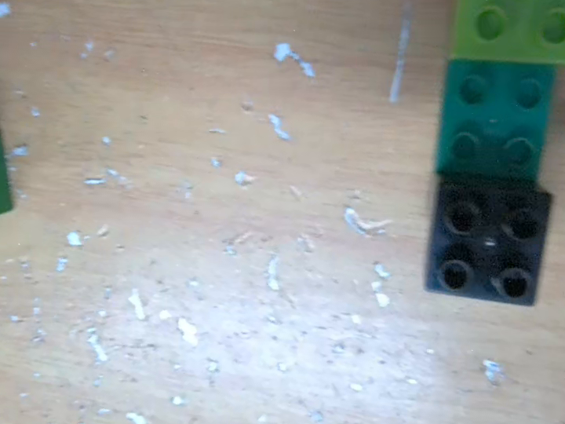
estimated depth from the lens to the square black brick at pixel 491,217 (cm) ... 14.8
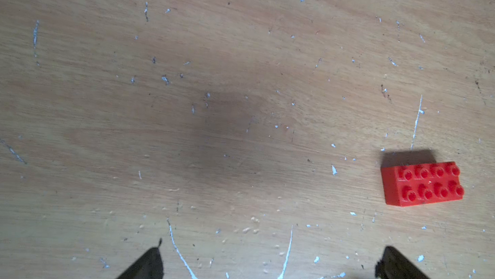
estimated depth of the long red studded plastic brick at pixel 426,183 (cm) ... 20.1
